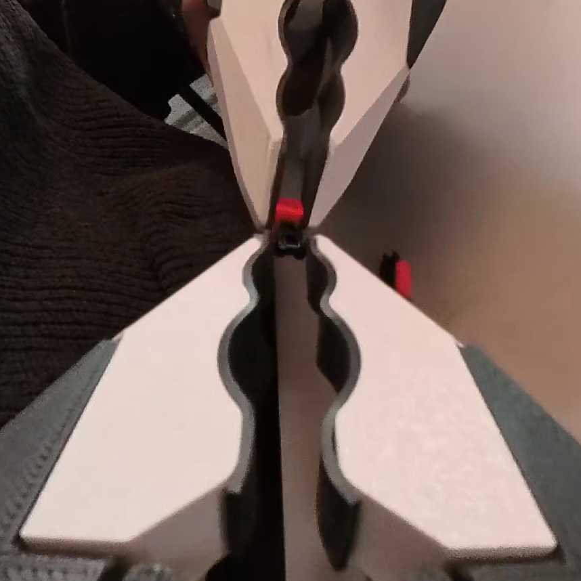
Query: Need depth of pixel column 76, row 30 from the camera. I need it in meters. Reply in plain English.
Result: In camera coordinates, pixel column 76, row 30 has a depth of 0.31 m.
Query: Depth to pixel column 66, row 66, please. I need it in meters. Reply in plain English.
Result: Seen from the camera, pixel column 66, row 66 lies at a depth of 0.30 m.
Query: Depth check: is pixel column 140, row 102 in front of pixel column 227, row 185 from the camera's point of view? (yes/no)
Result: No
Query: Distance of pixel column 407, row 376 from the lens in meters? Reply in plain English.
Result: By my estimate, pixel column 407, row 376 is 0.09 m from the camera.
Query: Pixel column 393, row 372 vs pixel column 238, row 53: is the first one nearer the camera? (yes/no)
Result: Yes
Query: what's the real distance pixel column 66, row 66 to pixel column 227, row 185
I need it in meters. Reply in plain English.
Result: The direct distance between pixel column 66, row 66 and pixel column 227, row 185 works out to 0.12 m.
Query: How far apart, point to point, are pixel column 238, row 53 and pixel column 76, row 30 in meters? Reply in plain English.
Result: The real-world distance between pixel column 238, row 53 and pixel column 76, row 30 is approximately 0.20 m.
